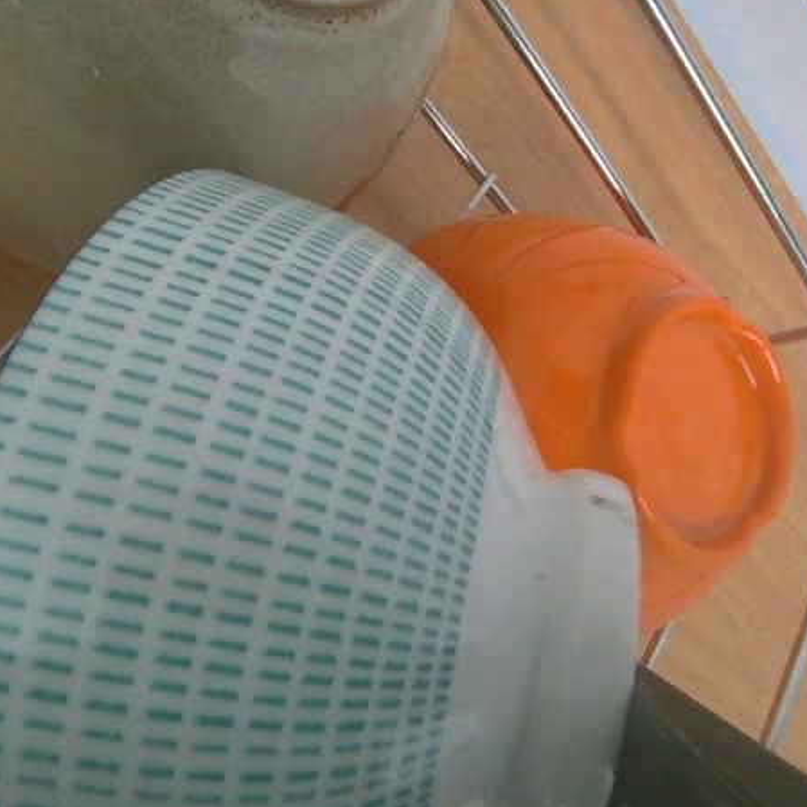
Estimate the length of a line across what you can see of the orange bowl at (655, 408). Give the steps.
Real size ≈ 8.2 cm
Edge pixels: (541, 215), (745, 550)
Size in pixels = √((745 - 541)² + (550 - 215)²) = 392 px
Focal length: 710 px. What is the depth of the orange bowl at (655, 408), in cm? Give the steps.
Depth = focal length × real size / size in pixels = 710 × 8.2 / 392 = 14.9 cm
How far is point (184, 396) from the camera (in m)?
0.067
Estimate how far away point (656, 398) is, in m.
0.136
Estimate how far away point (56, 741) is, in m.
0.058
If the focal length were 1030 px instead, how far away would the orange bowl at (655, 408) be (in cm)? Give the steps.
Depth = focal length × real size / size in pixels = 1030 × 8.2 / 392 = 21.5 cm
